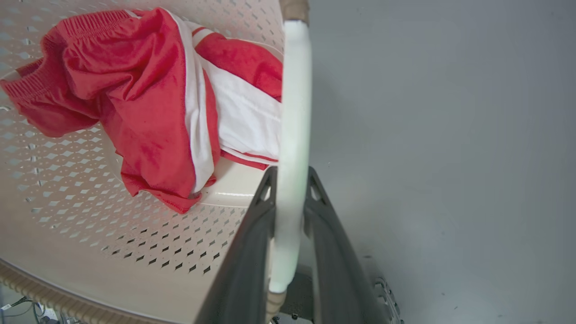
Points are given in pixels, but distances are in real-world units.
The vector from the spot at pixel column 115, row 40 to the spot at pixel column 428, row 164 has a length of 18.9 inches.
When the spot at pixel column 219, row 232 and the spot at pixel column 509, row 69 are compared by camera distance, the farther is the spot at pixel column 509, row 69.
The spot at pixel column 115, row 40 sits 8.1 inches from the camera.
Comparing the spot at pixel column 69, row 60 and the spot at pixel column 428, row 164, the smaller distance from the camera belongs to the spot at pixel column 69, row 60.
Looking at the spot at pixel column 169, row 171 and the spot at pixel column 347, row 60, the camera sits closer to the spot at pixel column 169, row 171.
